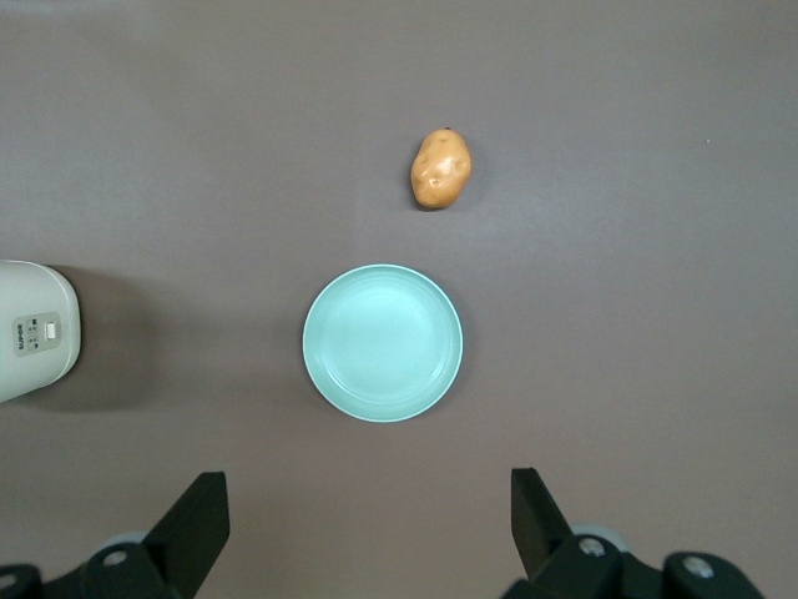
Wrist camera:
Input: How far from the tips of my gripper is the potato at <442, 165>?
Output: 0.445 m
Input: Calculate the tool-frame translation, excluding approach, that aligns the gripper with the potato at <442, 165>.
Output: 0.050 m right / 0.155 m up
